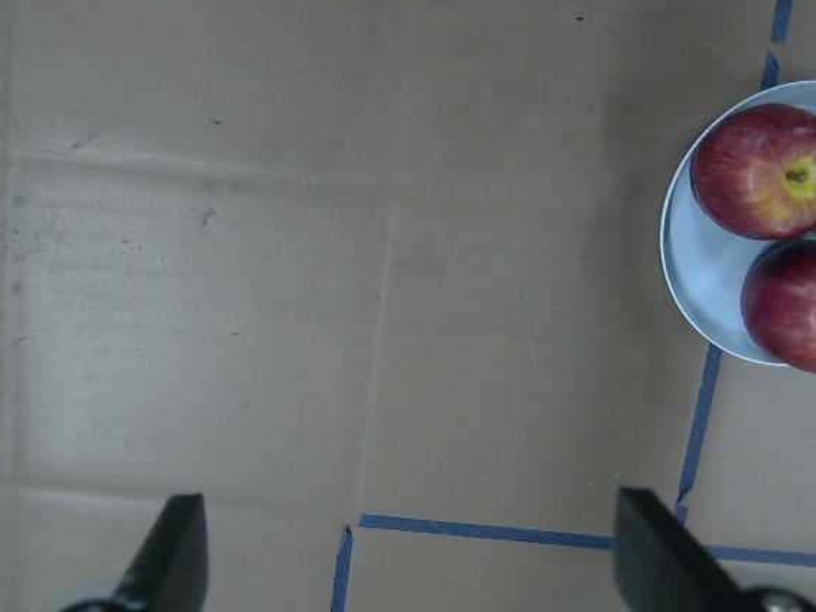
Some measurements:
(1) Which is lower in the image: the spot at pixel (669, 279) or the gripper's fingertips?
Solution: the gripper's fingertips
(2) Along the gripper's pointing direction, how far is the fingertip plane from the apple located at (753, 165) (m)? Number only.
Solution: 0.225
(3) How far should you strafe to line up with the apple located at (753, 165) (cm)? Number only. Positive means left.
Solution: -20.8
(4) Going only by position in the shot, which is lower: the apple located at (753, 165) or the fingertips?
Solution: the fingertips
